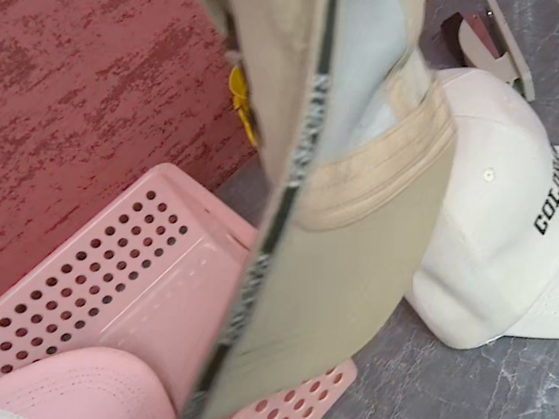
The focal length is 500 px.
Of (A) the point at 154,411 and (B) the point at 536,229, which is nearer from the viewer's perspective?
(B) the point at 536,229

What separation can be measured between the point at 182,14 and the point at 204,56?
4.1cm

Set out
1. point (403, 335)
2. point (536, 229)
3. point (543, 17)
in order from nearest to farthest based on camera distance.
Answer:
point (536, 229) → point (403, 335) → point (543, 17)

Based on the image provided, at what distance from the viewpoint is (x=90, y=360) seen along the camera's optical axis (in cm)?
44.0

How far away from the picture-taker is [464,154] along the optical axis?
30.2 cm

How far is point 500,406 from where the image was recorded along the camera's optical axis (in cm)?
30.3

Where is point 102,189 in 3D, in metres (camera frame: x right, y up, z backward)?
(-0.161, 0.014, -0.552)

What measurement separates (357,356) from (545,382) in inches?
5.56

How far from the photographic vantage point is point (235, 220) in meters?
0.404

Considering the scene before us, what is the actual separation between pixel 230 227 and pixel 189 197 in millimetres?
79

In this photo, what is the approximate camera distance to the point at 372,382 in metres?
0.359

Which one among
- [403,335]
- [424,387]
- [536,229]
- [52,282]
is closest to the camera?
[536,229]

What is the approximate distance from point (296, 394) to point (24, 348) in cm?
27.0

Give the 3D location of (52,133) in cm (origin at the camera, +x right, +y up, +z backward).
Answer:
(-18.5, 5.7, -51.1)

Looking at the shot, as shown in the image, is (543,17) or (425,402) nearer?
(425,402)

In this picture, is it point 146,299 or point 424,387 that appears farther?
point 146,299

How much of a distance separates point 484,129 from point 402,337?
0.521 ft

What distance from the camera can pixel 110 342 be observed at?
1.628 ft

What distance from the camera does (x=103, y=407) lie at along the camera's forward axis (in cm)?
42.6

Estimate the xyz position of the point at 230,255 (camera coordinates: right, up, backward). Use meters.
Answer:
(-0.041, -0.043, -0.494)

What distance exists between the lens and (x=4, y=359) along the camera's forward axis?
479mm

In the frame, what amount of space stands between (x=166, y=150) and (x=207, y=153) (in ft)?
0.143

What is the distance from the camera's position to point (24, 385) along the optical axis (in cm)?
44.0
